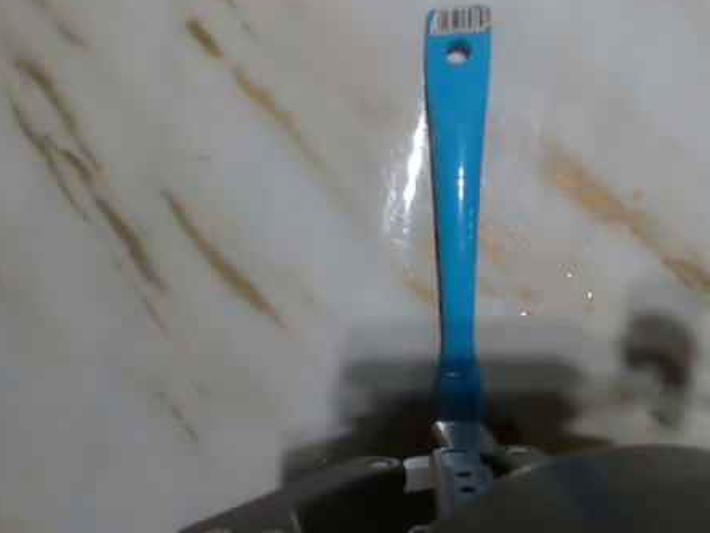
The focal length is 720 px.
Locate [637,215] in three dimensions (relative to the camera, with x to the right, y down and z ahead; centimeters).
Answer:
(11.3, -2.0, 29.3)

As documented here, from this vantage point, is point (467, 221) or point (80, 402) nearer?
point (467, 221)

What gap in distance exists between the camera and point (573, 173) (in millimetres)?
294

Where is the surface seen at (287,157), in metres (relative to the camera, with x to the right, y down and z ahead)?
(-0.028, -0.045, 0.301)

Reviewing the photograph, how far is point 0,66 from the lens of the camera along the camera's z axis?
1.014 feet

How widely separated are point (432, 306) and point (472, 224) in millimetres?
38

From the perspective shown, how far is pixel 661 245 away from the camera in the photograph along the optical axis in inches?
11.50

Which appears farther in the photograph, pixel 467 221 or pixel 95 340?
pixel 95 340

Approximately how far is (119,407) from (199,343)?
44mm

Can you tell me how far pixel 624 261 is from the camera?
293 millimetres

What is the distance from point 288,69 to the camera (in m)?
0.30

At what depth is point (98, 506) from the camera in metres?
0.31

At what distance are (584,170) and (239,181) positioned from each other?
0.463ft

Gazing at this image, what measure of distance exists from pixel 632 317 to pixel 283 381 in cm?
14.4

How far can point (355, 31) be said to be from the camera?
0.982ft

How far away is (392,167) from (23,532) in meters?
0.22

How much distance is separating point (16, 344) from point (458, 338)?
188 millimetres

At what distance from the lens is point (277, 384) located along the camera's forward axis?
0.30 metres

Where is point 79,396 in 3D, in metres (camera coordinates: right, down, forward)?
(-0.118, 0.055, 0.307)

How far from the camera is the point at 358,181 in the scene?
0.983 ft
